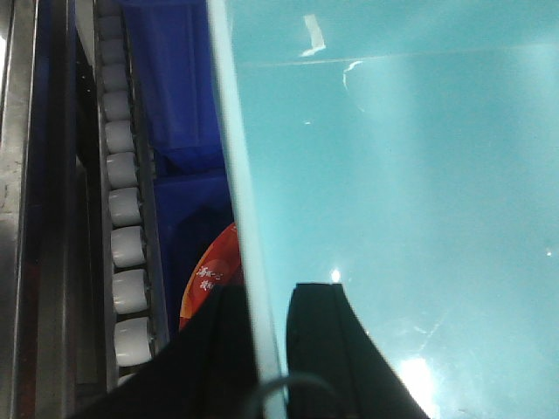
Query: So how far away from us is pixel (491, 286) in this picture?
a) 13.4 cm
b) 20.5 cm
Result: b
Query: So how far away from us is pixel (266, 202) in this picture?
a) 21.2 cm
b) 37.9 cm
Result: a
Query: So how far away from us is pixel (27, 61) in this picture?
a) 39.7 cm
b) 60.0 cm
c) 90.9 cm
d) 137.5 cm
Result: a
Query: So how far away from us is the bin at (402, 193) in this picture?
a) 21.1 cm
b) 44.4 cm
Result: a
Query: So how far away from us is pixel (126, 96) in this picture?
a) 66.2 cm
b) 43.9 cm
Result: b
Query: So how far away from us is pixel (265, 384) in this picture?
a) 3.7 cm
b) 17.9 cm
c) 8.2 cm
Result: c
